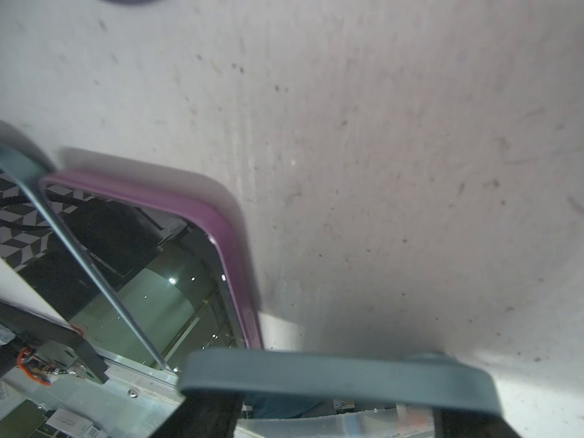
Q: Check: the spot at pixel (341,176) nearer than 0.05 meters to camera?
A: no
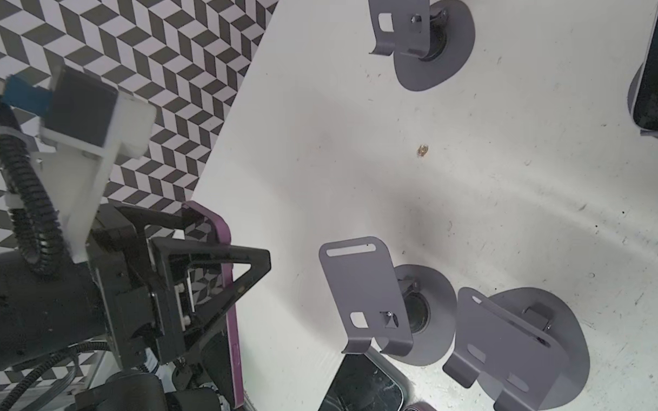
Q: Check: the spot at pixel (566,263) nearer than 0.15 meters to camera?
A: no
